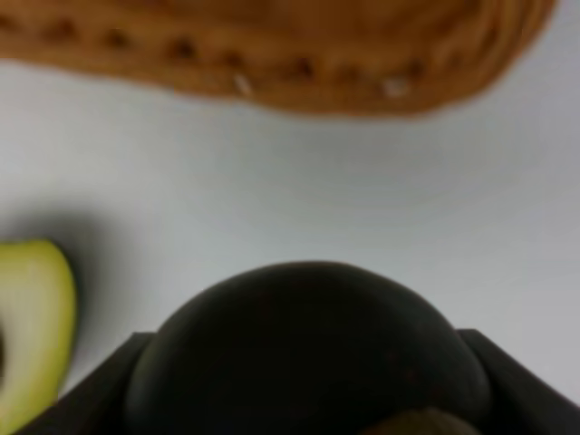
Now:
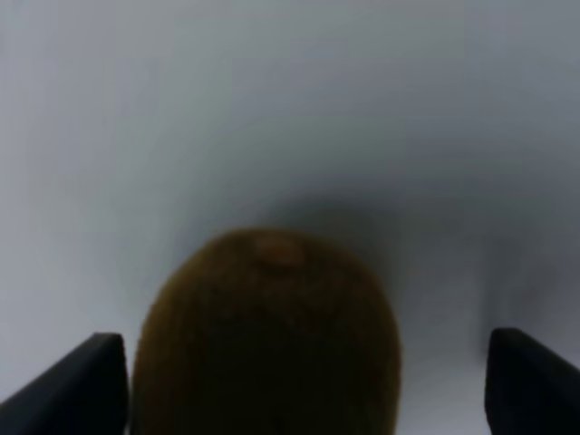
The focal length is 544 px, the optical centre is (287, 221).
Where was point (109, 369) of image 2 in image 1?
on the gripper
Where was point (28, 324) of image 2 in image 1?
out of view
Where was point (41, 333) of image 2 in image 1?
out of view
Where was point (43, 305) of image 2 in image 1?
out of view
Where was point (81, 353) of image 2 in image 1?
on the gripper
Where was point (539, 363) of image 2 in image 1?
on the gripper
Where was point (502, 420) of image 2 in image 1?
on the gripper
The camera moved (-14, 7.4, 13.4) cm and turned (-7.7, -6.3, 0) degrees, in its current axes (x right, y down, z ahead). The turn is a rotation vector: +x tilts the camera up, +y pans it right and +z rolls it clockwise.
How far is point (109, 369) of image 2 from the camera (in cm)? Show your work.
Same point in image 1: it moves with the camera, so can't triangulate
Estimated depth: about 10.9 cm
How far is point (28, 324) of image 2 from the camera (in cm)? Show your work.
Same point in image 1: out of view, so can't triangulate
Estimated depth: about 15.7 cm
